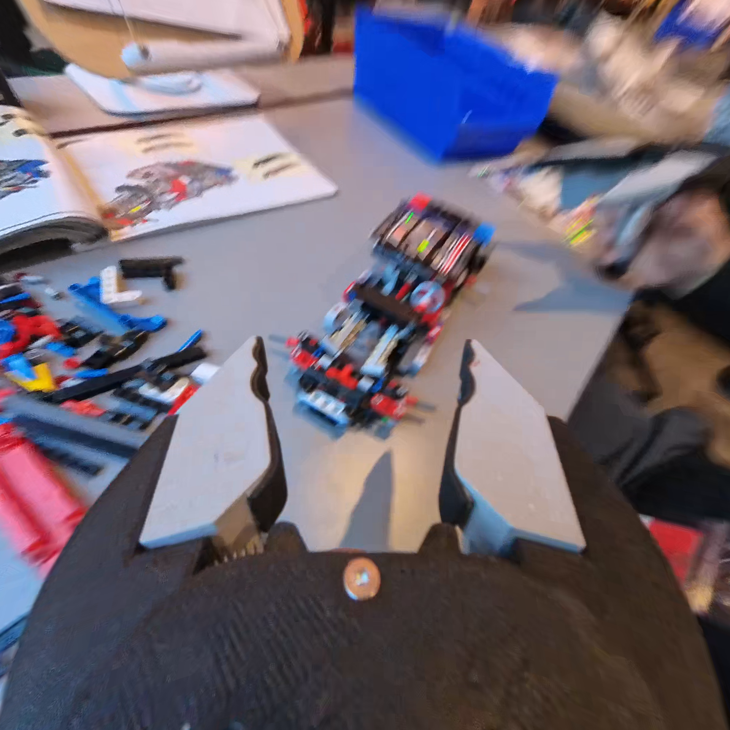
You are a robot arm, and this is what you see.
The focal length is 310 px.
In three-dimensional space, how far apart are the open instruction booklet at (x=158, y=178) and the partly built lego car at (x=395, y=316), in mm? 314 mm
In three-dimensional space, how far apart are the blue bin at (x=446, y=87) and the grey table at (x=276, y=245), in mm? 345 mm
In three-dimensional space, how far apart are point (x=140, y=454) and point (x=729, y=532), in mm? 423 mm
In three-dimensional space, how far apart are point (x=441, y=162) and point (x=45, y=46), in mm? 2093 mm
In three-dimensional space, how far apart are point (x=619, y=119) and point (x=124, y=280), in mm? 759 mm
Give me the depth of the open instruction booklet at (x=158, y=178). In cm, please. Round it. 33 cm
